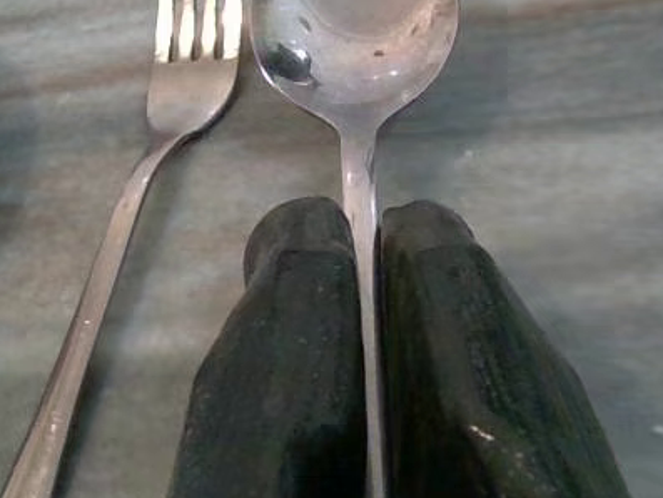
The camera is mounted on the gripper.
### From where this photo was taken, how far away is the spot at column 162, row 55, in millimeters?
139 mm.

### What's the camera depth reading for the spot at column 62, row 34, in millimeters?
159 mm.

### The spot at column 662, row 351 vs the spot at column 343, row 336: how much deeper into the scene is the first, in millimeters?
21 mm.

### Please determine how far apart the spot at column 618, row 340 and the spot at column 343, row 336 are. (in millimeters)
44 mm.

### depth from camera for the spot at column 548, row 44
(in millimeters)
123 mm.

